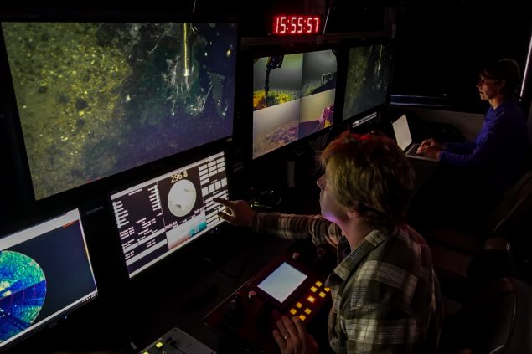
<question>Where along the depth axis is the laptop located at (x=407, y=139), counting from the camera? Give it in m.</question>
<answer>3.644</answer>
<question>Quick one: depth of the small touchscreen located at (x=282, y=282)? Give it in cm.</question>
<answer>186.4</answer>
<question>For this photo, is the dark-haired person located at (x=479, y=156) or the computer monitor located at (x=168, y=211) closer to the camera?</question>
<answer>computer monitor</answer>
